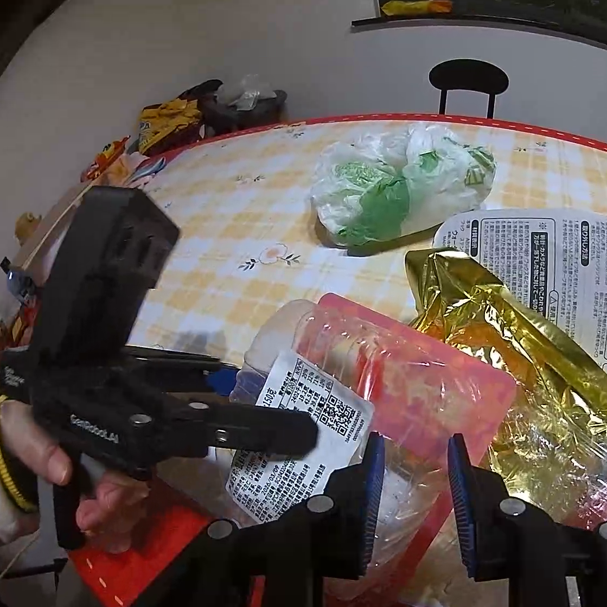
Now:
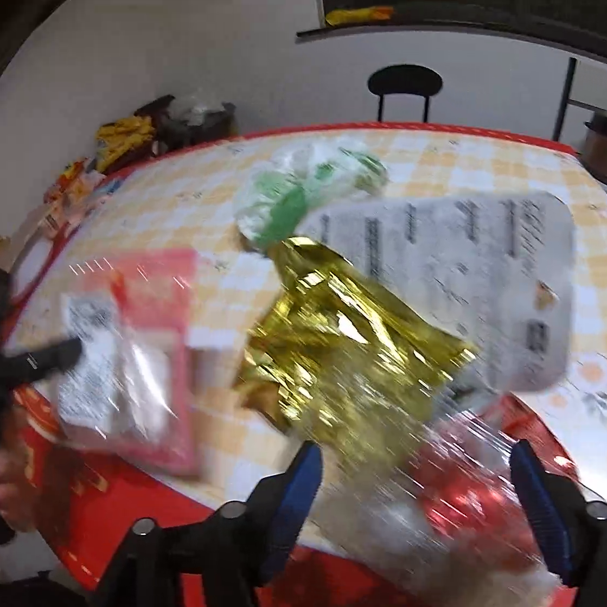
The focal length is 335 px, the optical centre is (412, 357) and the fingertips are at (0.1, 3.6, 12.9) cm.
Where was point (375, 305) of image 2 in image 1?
[537, 340]
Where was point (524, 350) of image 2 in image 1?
out of view
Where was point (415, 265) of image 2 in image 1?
[585, 293]
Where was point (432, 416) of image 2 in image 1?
[605, 472]
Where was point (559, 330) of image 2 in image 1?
out of view
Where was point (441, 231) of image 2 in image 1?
out of view
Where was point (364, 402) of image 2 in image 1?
[540, 453]
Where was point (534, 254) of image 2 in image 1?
out of view
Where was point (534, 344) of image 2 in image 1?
out of view
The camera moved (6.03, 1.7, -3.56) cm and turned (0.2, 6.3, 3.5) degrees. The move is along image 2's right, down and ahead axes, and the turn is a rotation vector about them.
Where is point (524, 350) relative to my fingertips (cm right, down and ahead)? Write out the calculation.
In image 1: out of view, so can't triangulate
Estimated depth ≈ 16.4 cm
Right of the camera ≈ 5.7 cm
Down from the camera ≈ -0.3 cm
Offset = (right, down, depth) - fingertips = (5.7, -0.3, 16.4) - (0.1, 3.6, 12.9) = (5.6, -3.9, 3.5) cm
Would closing now pinch that exact spot? no
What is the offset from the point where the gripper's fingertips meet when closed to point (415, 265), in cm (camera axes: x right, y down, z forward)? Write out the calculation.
In image 1: (585, 293)
Lens distortion: too large to triangulate
Estimated depth ≈ 17.7 cm
Right of the camera ≈ 0.1 cm
Down from the camera ≈ -5.0 cm
Offset = (right, down, depth) - fingertips = (0.1, -5.0, 17.7) - (0.1, 3.6, 12.9) = (0.0, -8.6, 4.8) cm
Would closing now pinch that exact spot? no
